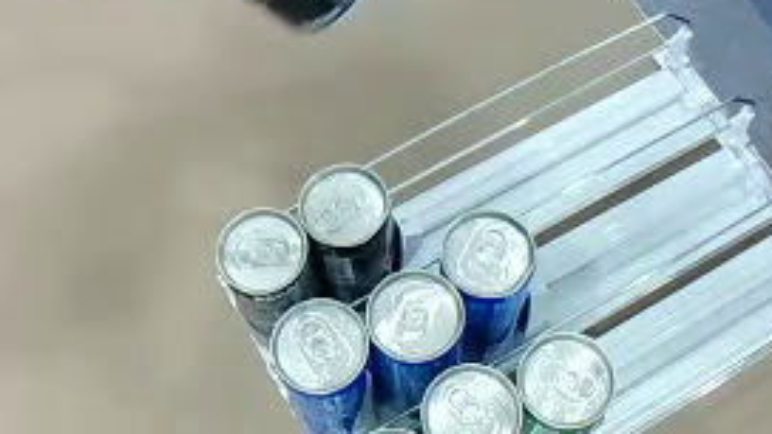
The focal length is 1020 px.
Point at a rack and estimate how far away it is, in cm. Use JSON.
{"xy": [682, 256], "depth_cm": 69.4}
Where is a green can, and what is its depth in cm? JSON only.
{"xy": [563, 381], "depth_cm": 52.4}
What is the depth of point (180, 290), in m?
0.684
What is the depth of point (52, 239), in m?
0.693
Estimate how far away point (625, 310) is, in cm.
68.4
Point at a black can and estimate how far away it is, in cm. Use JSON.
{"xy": [347, 214], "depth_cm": 56.7}
